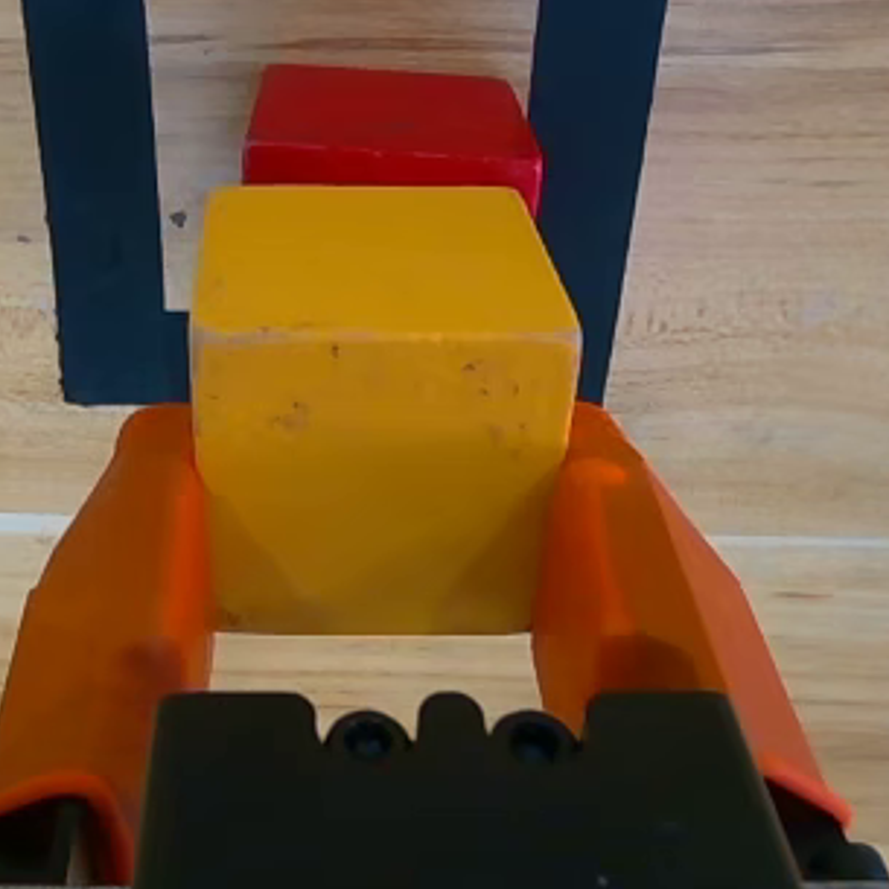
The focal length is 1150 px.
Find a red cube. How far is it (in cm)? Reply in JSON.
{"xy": [324, 123], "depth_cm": 16.3}
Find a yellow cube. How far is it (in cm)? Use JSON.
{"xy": [383, 327], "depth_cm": 12.0}
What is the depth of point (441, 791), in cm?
7.6
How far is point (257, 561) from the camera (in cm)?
13.5
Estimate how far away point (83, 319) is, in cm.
21.0
